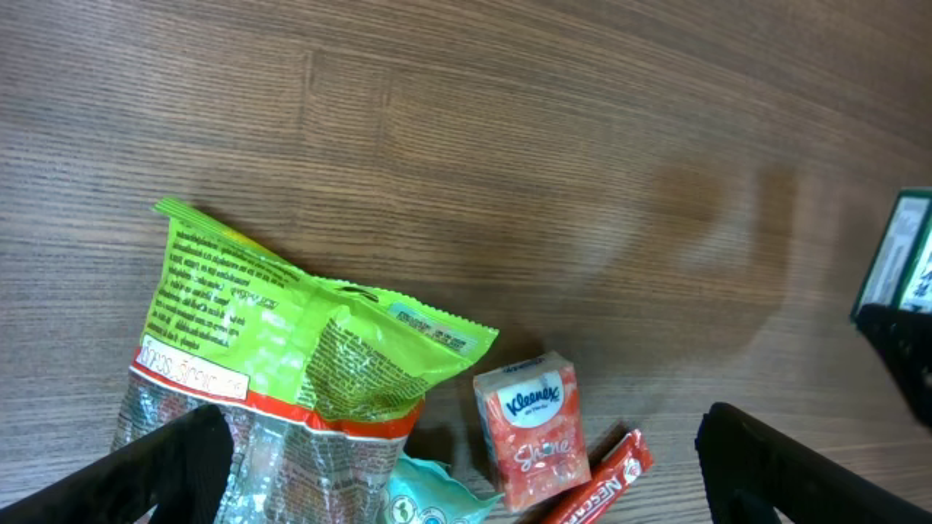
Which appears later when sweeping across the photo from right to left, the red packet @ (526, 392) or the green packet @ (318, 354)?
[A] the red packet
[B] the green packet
[B] the green packet
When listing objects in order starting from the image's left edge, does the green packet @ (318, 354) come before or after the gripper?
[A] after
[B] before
[B] before
